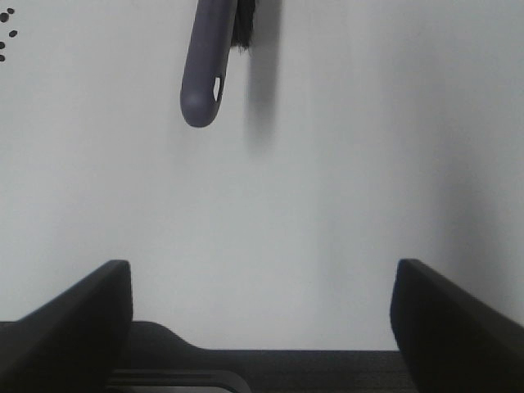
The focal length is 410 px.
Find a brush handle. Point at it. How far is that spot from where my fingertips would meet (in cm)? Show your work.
Where the fingertips would meet: at (262, 288), depth ≈ 12.0 cm
Brush handle: at (208, 53), depth ≈ 29.6 cm
Ahead = object depth - fingertip depth = 29.6 - 12.0 = 17.6 cm
Right of the fingertips ≈ -3.9 cm
Down from the fingertips ≈ -12.4 cm
Straight-line distance = √(ahead² + right² + down²) = √(17.6² + (-3.9)² + (-12.4)²) = 21.9 cm
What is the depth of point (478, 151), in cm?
40.6
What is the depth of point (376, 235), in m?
0.395
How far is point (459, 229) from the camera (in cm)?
39.2
